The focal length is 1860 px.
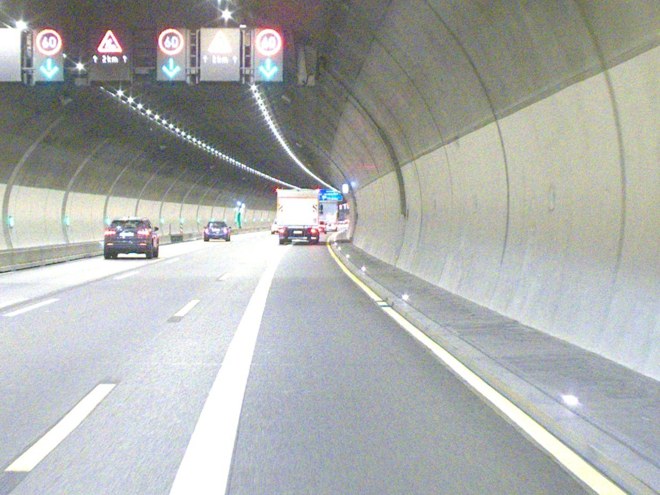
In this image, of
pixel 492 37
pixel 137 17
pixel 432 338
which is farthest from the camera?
pixel 137 17

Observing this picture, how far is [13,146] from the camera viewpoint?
77726 millimetres

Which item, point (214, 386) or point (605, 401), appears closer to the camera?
point (605, 401)

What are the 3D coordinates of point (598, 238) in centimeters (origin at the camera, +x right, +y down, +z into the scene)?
(314, -10, 2188)

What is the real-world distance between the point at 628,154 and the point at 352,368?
3787 millimetres

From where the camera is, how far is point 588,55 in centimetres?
2095

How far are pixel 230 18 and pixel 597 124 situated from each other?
3855cm

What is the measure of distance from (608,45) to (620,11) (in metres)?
1.10

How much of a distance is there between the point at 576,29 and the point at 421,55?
1574 centimetres

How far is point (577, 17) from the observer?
20576mm

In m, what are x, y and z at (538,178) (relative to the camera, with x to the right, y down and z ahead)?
(3.06, -1.00, 27.38)

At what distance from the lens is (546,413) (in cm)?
1439

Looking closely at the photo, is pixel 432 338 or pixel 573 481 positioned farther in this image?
pixel 432 338

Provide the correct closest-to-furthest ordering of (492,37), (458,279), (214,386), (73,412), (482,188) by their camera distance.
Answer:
(73,412) < (214,386) < (492,37) < (482,188) < (458,279)

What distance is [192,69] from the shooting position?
2021 inches

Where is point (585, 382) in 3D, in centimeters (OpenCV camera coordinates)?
(228, 119, 1663)

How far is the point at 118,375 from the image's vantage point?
1780 cm

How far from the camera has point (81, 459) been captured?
11542 millimetres

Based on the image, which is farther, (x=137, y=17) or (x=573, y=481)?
(x=137, y=17)

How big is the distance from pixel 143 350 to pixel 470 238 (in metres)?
17.7

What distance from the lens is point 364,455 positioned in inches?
476

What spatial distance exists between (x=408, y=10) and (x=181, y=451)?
72.9 ft

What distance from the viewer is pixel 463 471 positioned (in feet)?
36.9
